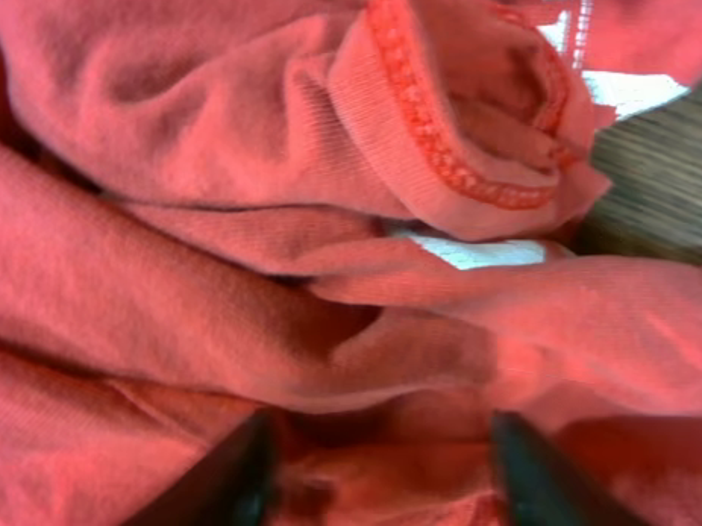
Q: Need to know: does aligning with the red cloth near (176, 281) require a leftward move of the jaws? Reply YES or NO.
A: YES
